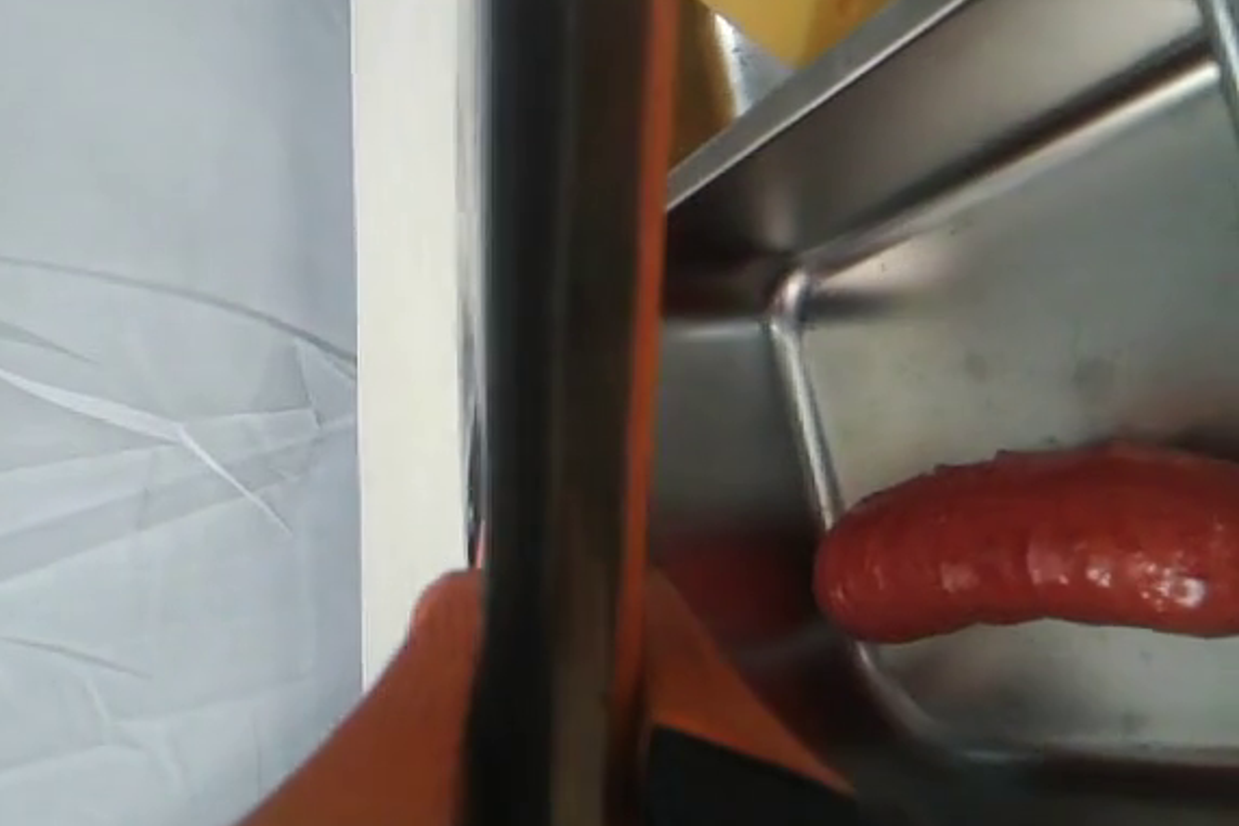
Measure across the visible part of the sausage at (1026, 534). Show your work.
Real span ≈ 2.8 cm
Endpoints: (1025, 453), (1028, 620)
Apparent span = sqrt((1028 - 1025)^2 + (620 - 453)^2) = 167 px
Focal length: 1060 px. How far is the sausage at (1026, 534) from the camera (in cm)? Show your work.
Distance = focal length * real span / apparent span = 1060 * 2.8 / 167 = 17.8 cm
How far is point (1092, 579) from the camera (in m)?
0.17
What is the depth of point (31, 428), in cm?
52.5
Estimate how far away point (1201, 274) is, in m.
0.17
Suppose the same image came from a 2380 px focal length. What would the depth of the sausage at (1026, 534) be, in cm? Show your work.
Distance = focal length * real span / apparent span = 2380 * 2.8 / 167 = 39.9 cm
